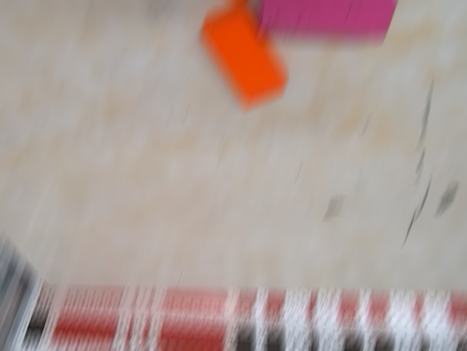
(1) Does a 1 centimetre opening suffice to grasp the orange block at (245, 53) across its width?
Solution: no
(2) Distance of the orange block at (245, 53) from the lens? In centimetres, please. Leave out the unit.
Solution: 20.9
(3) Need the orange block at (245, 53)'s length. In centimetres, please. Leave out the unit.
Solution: 5.2
